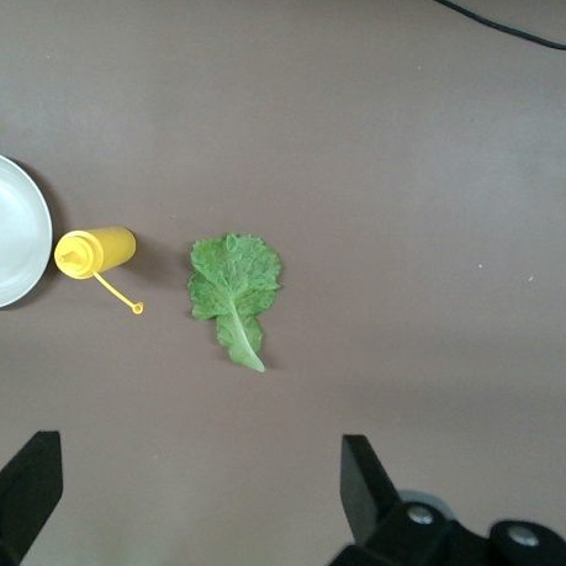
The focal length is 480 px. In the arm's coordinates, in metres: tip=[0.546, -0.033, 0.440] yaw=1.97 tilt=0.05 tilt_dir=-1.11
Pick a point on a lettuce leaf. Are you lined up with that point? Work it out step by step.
Lettuce leaf: pixel (234, 285)
Going straight down, the gripper lands at: (242, 279)
Error right in the picture ≈ -0.009 m
Error up in the picture ≈ -0.007 m
Picture right, in the arm's axes = (cos(yaw), sin(yaw)) = (cos(1.97), sin(1.97)) = (-0.389, 0.921)
Picture up, in the arm's axes = (-sin(yaw), cos(yaw)) = (-0.921, -0.389)
Move = error right · picture right + error up · picture up = -0.009 · (-0.389, 0.921) + (-0.007) · (-0.921, -0.389) = (0.010, -0.006) m
New position = tip + move = (0.546, -0.033) + (0.010, -0.006) = (0.556, -0.039) m
Distance to move = √(0.010² + (-0.006)²) = 0.012 m
Lined up (within 0.02 m)? 0.012 < 0.02, so yes
